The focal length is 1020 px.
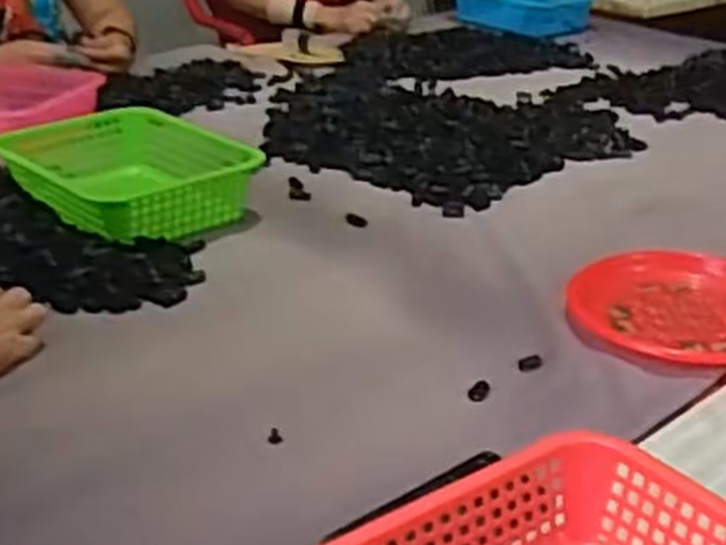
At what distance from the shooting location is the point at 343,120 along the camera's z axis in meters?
1.341

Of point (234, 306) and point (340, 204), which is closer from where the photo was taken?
point (234, 306)

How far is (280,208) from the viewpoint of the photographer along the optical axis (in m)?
1.192

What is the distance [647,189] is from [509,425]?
50.3 cm

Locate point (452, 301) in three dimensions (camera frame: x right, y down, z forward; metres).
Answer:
(0.087, 0.028, 0.979)

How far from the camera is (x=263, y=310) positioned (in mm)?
976

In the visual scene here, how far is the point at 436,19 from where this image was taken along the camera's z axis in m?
2.019

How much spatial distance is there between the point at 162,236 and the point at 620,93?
2.782ft

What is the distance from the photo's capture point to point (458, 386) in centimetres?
85.9

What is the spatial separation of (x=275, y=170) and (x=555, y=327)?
1.627ft

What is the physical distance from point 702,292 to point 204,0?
1.527m

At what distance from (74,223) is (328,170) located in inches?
12.71

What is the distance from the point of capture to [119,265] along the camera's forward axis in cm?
101.7

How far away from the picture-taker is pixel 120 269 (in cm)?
101.0

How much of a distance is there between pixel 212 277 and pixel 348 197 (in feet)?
0.800

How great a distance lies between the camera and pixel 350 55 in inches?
69.22

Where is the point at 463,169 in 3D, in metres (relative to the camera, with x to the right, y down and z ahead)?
(0.122, -0.124, 1.226)

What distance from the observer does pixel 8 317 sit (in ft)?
2.878

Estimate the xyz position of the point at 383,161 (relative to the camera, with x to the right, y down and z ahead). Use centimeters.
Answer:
(2.7, -13.8, 126.7)

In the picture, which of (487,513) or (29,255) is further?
(29,255)

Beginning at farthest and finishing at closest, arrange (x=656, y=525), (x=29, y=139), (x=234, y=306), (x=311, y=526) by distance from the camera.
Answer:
(x=29, y=139) > (x=234, y=306) > (x=311, y=526) > (x=656, y=525)

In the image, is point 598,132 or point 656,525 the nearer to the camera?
point 656,525

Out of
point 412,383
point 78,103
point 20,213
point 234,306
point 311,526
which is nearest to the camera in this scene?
point 311,526
